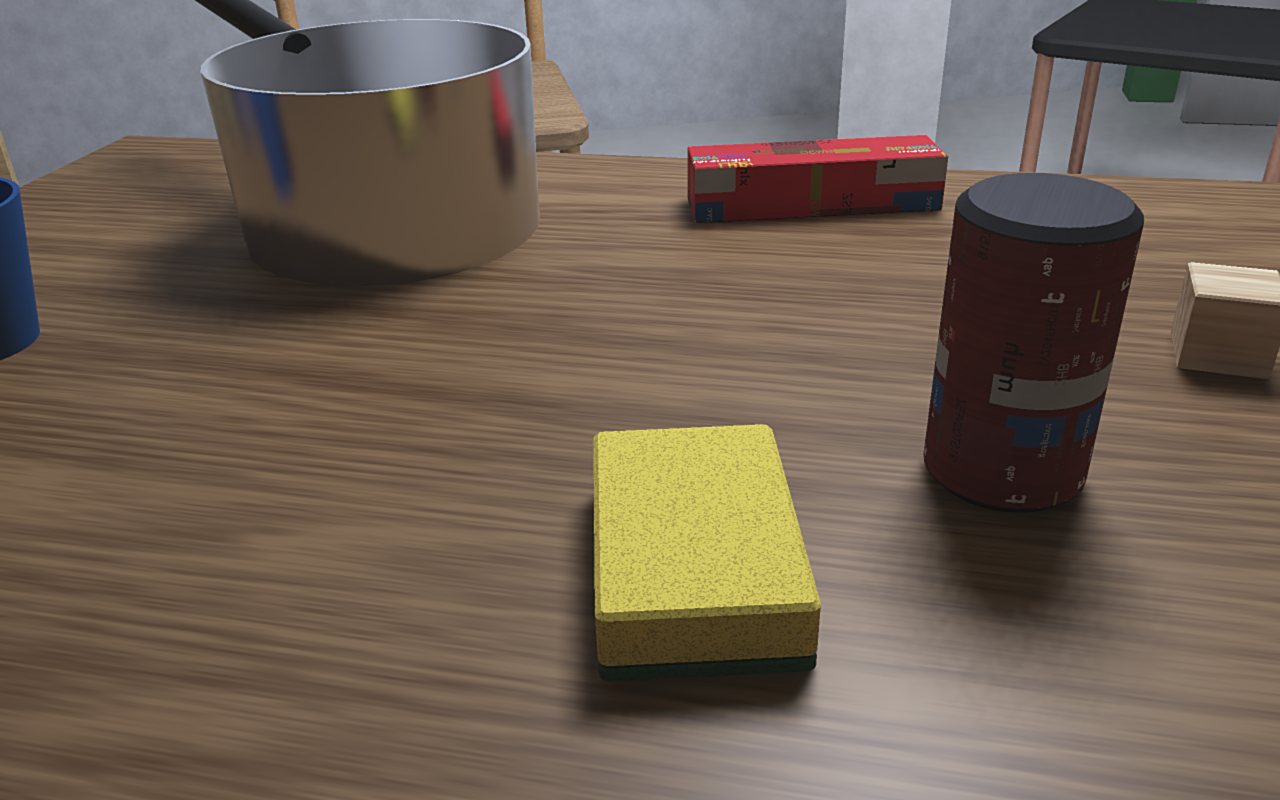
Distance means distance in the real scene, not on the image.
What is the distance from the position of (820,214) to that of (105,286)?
17.88 inches

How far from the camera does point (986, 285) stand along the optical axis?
1.280ft

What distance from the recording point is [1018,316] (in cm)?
38.7

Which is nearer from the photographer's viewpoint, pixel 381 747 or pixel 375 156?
pixel 381 747

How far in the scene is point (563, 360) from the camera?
21.82 inches

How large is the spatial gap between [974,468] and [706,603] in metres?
0.142

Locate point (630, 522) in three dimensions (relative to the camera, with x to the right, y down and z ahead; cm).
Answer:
(-0.3, 4.4, 38.5)

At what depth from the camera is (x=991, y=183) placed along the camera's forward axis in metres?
0.411

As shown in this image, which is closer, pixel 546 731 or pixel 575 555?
pixel 546 731

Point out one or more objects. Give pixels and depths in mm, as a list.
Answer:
- sponge (698, 556): 368 mm
- box (815, 178): 704 mm

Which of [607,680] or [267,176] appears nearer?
[607,680]

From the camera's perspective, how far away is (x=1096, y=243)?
370mm

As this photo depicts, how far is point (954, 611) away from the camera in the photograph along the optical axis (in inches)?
15.10

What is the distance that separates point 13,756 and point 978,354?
35.6 cm

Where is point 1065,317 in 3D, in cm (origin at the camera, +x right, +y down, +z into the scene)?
(15.2, -3.0, 38.3)

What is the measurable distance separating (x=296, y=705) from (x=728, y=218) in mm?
457

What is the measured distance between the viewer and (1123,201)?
1.281ft

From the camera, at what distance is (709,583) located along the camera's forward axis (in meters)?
0.356
